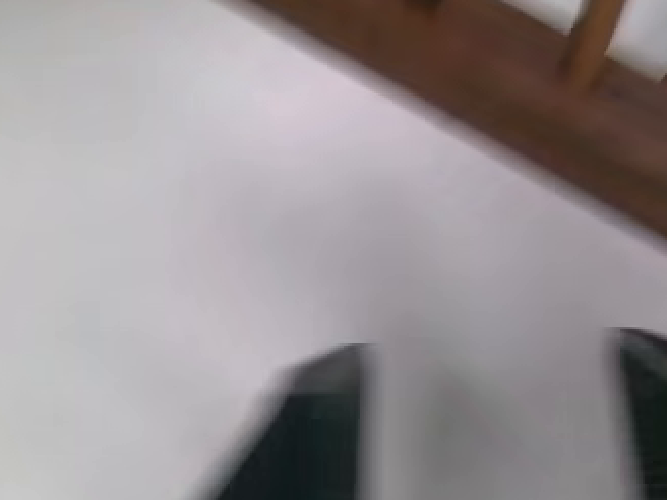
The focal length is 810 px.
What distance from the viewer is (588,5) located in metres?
0.13

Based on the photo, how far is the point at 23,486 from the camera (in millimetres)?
134

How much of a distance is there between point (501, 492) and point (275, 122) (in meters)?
0.10

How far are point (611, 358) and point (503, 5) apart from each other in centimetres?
8.0

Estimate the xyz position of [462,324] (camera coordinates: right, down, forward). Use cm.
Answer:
(2.3, 1.3, 14.3)

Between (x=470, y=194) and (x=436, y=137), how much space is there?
0.02m

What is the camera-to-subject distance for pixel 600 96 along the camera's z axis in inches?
6.16

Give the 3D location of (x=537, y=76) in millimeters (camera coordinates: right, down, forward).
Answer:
(41, -35, 160)

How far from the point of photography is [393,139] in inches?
6.83

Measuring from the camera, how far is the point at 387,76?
180mm

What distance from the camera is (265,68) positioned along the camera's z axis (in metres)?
0.18

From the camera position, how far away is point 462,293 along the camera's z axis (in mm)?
149

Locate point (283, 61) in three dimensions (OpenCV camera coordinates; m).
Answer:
(-0.011, -0.042, 0.186)

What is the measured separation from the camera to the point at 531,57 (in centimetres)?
16.3

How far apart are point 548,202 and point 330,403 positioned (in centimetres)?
9.6

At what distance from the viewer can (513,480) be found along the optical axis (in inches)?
4.18
